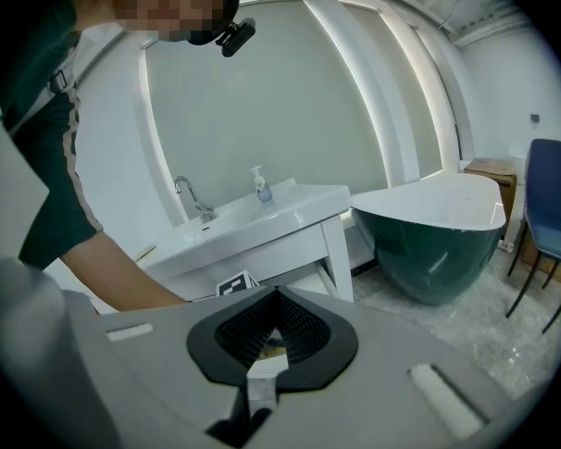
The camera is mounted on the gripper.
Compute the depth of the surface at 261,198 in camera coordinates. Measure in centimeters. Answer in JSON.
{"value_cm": 65.6}
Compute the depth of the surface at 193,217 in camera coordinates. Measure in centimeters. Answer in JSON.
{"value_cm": 87.4}
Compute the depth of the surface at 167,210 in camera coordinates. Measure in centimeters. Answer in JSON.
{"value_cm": 70.7}
